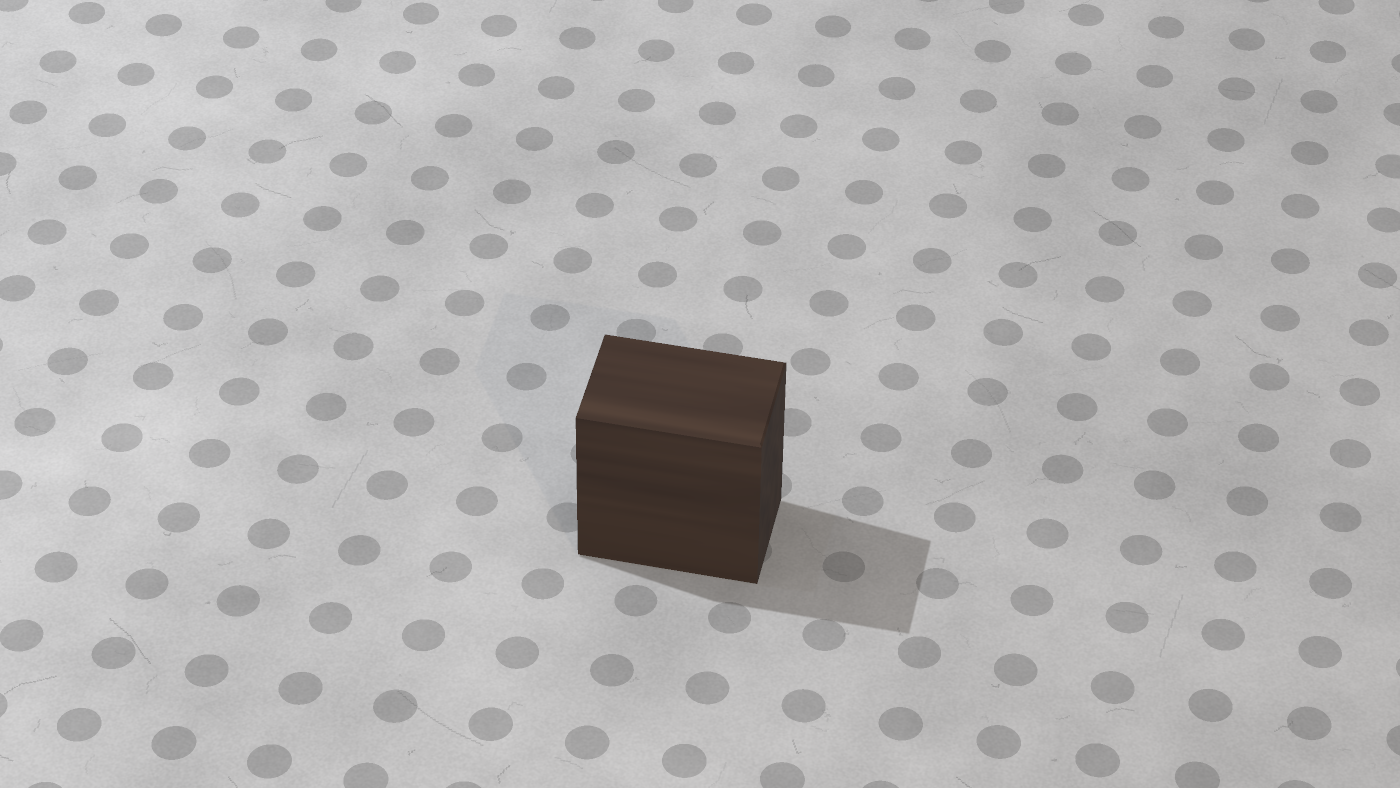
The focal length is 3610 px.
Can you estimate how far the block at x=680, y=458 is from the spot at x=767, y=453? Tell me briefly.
approx 20 mm
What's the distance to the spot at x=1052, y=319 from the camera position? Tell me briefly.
About 887 mm from the camera.
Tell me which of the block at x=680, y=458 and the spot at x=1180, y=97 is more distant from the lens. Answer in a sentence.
It would be the spot at x=1180, y=97.
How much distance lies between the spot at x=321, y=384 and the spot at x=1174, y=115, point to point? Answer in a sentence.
That's roughly 239 mm.
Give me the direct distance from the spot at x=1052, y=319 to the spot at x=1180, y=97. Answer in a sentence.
It's about 96 mm.
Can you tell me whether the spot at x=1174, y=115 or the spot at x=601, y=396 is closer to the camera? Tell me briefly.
Should be the spot at x=601, y=396.
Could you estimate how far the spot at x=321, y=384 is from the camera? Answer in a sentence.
The spot at x=321, y=384 sits about 867 mm away.
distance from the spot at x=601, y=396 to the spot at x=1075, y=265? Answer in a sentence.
It's about 157 mm.
